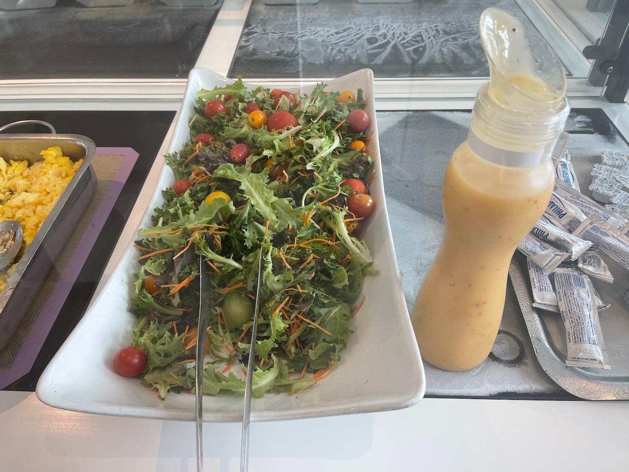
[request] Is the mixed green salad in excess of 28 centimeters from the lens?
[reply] yes
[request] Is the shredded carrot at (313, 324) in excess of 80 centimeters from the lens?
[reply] no
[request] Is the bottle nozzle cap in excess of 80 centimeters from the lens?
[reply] no
